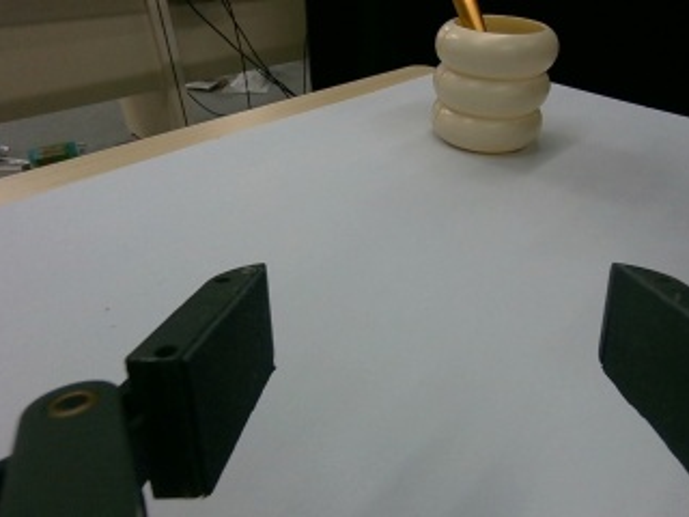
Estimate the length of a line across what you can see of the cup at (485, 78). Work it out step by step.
True size ≈ 9.9 cm
Opposite edges: (437, 68), (549, 93)
Size in the image = √((549 − 437)² + (93 − 68)²) = 115 px
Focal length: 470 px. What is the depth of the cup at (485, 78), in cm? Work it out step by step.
Depth = focal length × true size ÷ size in the image = 470 × 9.9 ÷ 115 = 40.5 cm
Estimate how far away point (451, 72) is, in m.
0.402
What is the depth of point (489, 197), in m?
0.367
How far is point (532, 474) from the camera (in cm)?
18.6
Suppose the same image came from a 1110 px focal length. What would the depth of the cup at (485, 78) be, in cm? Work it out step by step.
Depth = focal length × true size ÷ size in the image = 1110 × 9.9 ÷ 115 = 95.6 cm
